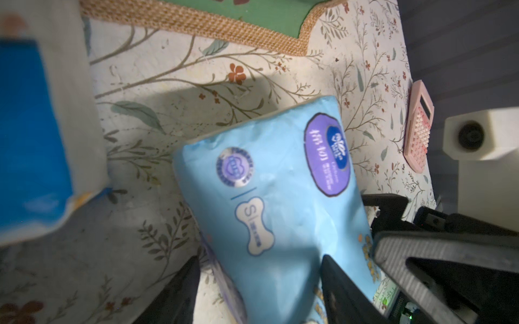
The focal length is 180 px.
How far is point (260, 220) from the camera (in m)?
0.074
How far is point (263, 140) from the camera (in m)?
0.076
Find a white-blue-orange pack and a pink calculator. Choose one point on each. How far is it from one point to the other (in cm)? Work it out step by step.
White-blue-orange pack: pixel (265, 177), depth ~ 7.5 cm
Pink calculator: pixel (420, 115), depth ~ 33.4 cm
Offset in the image plane ~ 30.6 cm
Depth offset = 33.4 - 7.5 = 25.9 cm
Distance = sqrt(offset in the image plane**2 + depth offset**2) = sqrt(30.6**2 + 25.9**2) = 40.1 cm
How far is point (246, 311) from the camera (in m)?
0.073
